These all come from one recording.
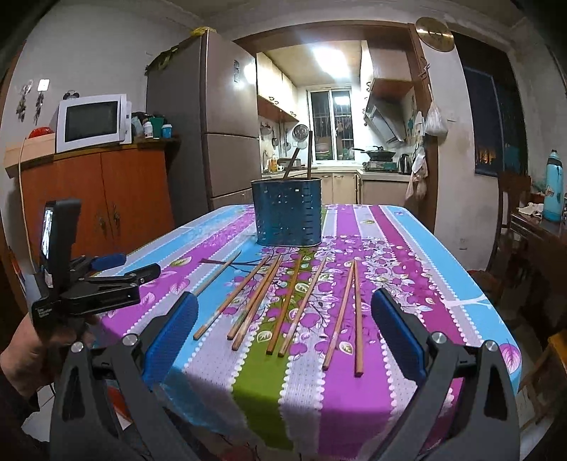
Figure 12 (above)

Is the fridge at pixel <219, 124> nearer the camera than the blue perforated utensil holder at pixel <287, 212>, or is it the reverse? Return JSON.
{"answer": "blue perforated utensil holder"}
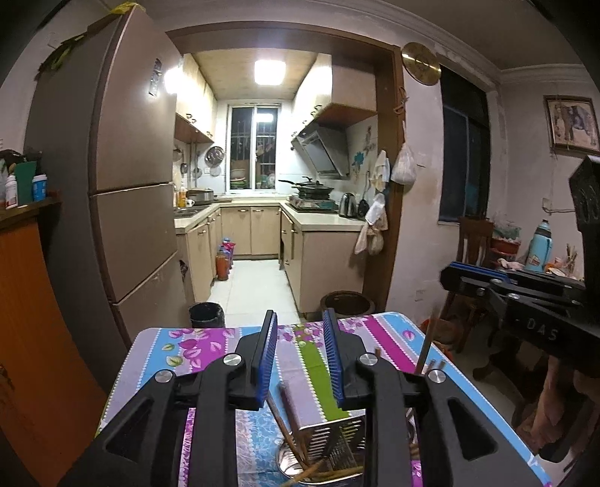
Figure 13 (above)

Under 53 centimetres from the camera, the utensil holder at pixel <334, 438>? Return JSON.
{"answer": true}
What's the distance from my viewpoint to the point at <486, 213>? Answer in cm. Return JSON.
{"answer_cm": 168.1}
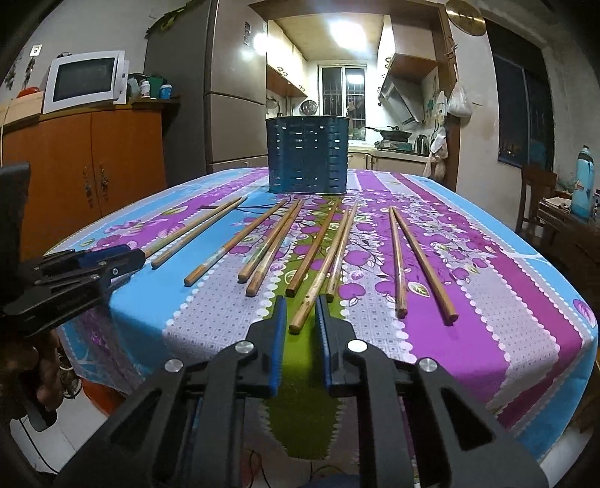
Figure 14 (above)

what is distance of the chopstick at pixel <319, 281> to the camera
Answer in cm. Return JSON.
{"answer_cm": 15.1}
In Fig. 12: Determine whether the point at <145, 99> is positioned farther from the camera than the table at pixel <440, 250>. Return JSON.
{"answer": true}
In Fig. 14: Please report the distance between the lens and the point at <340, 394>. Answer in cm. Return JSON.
{"answer_cm": 6.6}
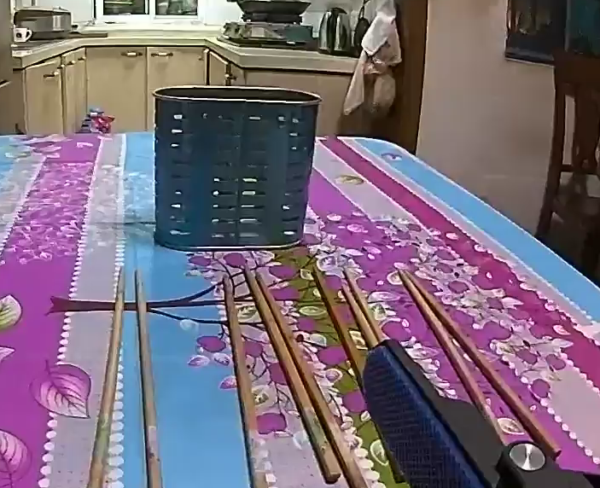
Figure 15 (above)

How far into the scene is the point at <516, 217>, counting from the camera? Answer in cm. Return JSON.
{"answer_cm": 207.5}
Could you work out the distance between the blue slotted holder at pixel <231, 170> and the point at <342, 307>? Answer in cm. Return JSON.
{"answer_cm": 15.3}
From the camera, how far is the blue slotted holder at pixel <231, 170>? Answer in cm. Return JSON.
{"answer_cm": 45.8}
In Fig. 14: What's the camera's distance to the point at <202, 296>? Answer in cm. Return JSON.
{"answer_cm": 14.6}
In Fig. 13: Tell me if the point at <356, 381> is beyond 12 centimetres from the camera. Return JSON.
{"answer": false}
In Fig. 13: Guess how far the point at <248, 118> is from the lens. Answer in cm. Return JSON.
{"answer_cm": 295.8}
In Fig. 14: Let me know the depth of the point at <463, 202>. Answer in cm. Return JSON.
{"answer_cm": 40.4}
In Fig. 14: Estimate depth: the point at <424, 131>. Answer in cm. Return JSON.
{"answer_cm": 183.3}
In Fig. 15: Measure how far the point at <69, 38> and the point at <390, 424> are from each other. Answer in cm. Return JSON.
{"answer_cm": 326.9}
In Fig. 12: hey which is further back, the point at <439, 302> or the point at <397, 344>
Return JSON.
{"answer": "point at <439, 302>"}
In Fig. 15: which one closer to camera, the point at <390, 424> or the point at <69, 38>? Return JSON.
{"answer": "point at <390, 424>"}
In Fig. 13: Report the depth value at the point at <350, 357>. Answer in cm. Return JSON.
{"answer_cm": 8.1}
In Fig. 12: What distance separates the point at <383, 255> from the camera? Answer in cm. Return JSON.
{"answer_cm": 39.2}
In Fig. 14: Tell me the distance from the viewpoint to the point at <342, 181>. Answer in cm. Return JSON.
{"answer_cm": 39.4}
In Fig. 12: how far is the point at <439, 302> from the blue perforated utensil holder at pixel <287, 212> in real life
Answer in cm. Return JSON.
{"answer_cm": 32.8}
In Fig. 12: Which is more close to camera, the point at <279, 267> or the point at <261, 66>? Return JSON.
{"answer": "point at <279, 267>"}
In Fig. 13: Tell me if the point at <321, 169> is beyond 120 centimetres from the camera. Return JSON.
{"answer": true}
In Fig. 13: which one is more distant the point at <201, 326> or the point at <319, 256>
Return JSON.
{"answer": "point at <319, 256>"}
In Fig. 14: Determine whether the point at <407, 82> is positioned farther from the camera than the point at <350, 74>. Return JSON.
{"answer": false}
